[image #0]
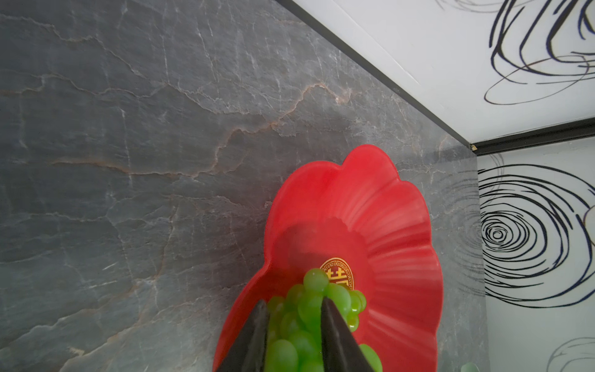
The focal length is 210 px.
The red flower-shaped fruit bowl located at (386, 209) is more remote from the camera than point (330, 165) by 8.1 cm.
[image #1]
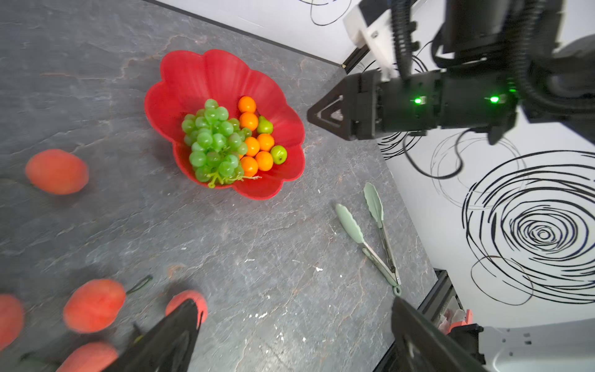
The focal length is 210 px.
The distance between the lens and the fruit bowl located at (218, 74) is 36.3 cm.
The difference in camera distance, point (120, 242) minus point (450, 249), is -38.7 cm.
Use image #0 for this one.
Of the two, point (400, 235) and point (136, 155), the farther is point (400, 235).
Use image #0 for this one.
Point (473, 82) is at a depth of 35.3 cm.
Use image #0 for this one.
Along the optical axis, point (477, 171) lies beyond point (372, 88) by 24.4 cm.
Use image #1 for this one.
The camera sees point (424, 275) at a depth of 57.0 cm.
